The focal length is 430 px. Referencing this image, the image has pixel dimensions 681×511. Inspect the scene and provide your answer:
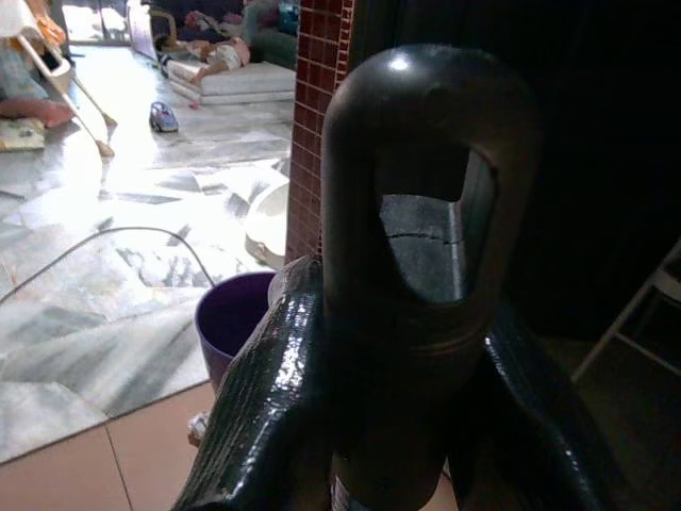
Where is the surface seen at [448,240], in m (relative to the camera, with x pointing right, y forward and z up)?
(0.017, 0.067, 0.002)

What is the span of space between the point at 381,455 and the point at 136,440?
3.371 feet

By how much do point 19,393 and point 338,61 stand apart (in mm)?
1032

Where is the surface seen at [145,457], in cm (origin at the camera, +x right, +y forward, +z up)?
(-40.5, 89.3, -43.1)

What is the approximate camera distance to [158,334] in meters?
1.168

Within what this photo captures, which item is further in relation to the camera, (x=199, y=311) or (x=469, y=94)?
(x=199, y=311)

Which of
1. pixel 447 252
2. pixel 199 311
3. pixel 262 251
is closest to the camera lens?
pixel 447 252

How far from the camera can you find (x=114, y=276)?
1.349 m

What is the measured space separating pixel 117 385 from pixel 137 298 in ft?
1.053

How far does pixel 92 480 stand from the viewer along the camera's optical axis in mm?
847

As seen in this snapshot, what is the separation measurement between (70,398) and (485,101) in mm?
1170

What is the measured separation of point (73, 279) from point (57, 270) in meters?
0.073

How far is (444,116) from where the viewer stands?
7.0 cm

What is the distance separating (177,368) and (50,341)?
1.130 feet

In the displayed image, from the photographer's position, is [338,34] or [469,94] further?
[338,34]

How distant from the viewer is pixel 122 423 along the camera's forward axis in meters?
0.947

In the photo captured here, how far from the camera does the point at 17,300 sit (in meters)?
1.213

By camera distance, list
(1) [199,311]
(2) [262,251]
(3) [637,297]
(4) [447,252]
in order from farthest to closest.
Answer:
1. (2) [262,251]
2. (3) [637,297]
3. (1) [199,311]
4. (4) [447,252]

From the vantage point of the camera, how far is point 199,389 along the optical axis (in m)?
1.039

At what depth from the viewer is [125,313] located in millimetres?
1218

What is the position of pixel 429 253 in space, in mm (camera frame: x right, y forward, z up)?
(13, 65, -1)

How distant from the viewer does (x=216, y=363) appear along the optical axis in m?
0.797
